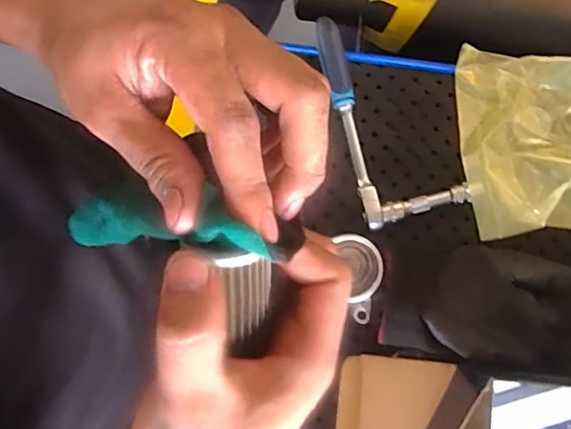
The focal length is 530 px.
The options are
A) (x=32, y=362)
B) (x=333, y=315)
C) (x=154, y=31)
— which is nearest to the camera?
(x=154, y=31)

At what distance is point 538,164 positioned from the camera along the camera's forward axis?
16.72 inches

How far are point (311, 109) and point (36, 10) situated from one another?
0.477 ft

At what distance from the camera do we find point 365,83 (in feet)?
1.557

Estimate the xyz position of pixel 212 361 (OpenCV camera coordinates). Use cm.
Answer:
(-2.5, 5.2, 19.3)

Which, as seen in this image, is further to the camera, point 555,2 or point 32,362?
point 555,2

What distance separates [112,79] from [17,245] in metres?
0.124

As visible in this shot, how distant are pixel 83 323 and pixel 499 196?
322 millimetres

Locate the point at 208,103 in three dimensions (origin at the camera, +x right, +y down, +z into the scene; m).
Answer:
(-0.026, -0.039, 0.189)

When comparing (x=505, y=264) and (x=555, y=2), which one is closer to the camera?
(x=505, y=264)

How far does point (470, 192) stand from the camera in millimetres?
436

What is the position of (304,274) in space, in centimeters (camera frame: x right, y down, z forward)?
(0.9, 2.5, 22.9)

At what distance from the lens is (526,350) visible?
16.15 inches

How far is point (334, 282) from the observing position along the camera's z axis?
23.0cm

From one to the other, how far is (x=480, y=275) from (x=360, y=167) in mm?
131

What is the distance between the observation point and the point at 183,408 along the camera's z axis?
20.1 centimetres

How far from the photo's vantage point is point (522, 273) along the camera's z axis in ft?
1.373

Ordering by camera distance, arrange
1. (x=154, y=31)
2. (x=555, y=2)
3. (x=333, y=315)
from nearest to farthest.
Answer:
(x=154, y=31)
(x=333, y=315)
(x=555, y=2)

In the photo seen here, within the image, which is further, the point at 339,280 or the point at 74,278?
the point at 74,278

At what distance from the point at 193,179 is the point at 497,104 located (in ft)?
1.078

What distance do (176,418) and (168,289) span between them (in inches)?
1.91

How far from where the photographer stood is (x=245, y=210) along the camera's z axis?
197 mm

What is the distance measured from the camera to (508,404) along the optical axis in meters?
0.344
